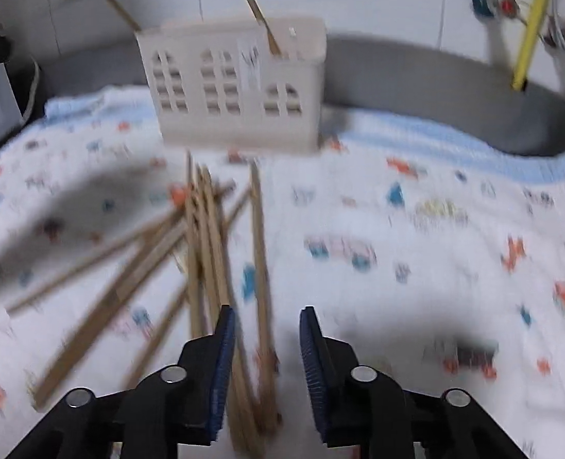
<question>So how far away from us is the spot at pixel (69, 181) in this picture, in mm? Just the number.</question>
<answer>310</answer>
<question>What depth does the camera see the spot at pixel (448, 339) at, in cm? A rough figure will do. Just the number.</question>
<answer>18</answer>
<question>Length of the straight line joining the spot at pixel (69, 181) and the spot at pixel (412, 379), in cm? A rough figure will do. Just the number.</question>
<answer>39</answer>
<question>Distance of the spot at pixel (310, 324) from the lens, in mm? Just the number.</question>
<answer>111</answer>
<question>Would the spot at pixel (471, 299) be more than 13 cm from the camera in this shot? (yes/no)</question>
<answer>yes</answer>
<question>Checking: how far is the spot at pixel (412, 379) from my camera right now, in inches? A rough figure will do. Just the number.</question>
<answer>6</answer>
